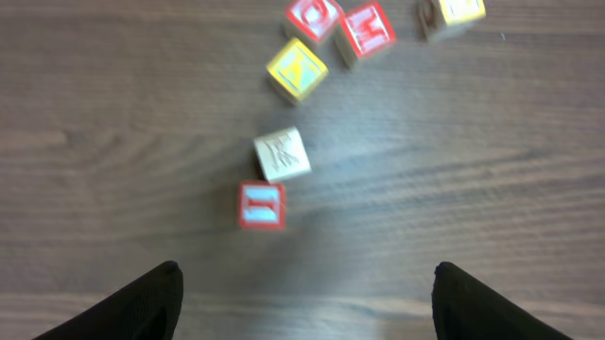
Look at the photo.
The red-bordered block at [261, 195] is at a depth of twenty centimetres.
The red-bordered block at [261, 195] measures three centimetres across.
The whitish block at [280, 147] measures three centimetres across.
